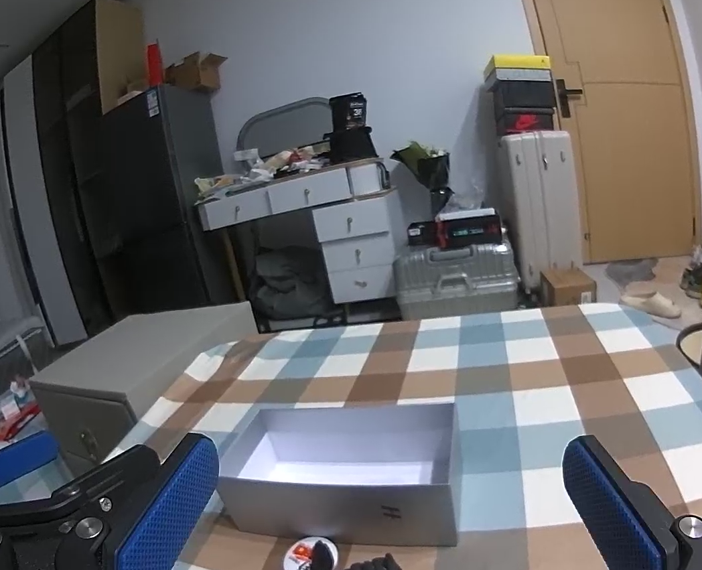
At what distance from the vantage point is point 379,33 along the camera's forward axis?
193.0 centimetres

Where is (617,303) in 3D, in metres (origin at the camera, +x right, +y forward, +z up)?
(1.113, 1.472, -0.059)

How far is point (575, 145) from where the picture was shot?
6.102 feet

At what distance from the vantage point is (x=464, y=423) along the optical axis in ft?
1.234

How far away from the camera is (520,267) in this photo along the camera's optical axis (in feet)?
5.430

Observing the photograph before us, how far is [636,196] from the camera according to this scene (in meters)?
1.831

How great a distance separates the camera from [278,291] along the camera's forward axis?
214.3 centimetres

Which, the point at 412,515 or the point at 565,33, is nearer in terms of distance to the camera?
the point at 412,515

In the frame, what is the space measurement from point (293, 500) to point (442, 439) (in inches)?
5.29

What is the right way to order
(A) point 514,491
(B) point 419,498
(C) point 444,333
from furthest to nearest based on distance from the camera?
(C) point 444,333 > (A) point 514,491 > (B) point 419,498

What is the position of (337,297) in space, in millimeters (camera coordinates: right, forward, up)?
(-62, 1964, -60)

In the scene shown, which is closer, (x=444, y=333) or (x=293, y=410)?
(x=293, y=410)

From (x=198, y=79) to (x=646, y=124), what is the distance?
251.0cm

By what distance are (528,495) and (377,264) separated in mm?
1621

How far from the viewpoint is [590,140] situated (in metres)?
1.825

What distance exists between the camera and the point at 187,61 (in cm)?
207.6

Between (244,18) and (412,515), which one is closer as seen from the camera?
(412,515)

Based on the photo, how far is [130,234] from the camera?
2.169 metres

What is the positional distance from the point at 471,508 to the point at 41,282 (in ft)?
11.086

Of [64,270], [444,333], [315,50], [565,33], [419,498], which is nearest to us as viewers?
[419,498]

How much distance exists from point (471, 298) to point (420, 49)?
4.482ft

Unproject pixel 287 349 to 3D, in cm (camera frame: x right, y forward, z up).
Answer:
(-10.4, 66.1, -10.3)

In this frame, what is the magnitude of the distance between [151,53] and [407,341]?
2469mm
